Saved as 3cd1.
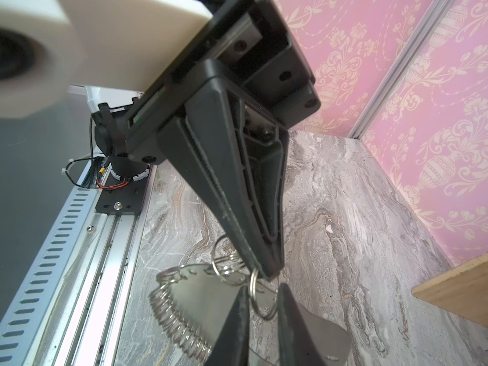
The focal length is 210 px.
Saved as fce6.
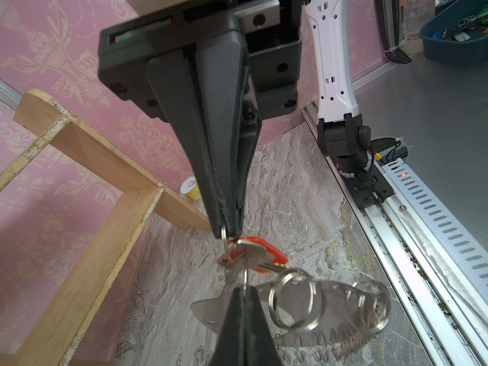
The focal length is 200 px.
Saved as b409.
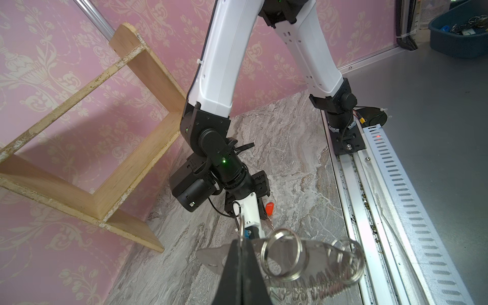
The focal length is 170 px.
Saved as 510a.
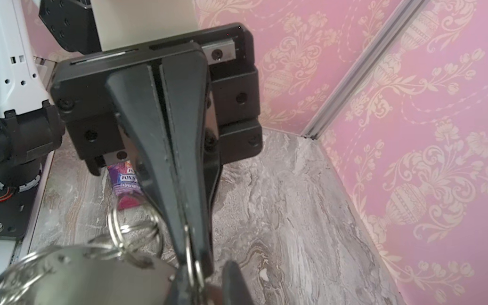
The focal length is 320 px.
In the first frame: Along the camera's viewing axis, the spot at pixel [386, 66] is 65.8 cm out.
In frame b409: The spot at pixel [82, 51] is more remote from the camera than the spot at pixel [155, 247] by 11.3 cm.
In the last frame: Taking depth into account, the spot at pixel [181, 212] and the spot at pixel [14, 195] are 49.2 cm apart.
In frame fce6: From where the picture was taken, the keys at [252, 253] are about 10.4 cm away.
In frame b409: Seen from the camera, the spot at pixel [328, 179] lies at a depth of 42.8 cm.
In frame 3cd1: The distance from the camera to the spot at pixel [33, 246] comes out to 33.8 cm.
